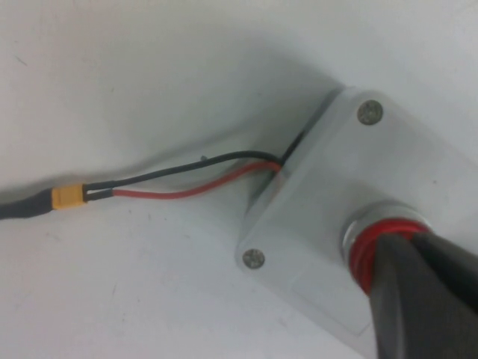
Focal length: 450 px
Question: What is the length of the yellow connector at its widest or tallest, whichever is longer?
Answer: 16 mm end to end.

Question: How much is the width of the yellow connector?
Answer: I'd estimate 10 mm.

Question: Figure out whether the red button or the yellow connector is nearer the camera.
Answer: It looks like the red button is nearer.

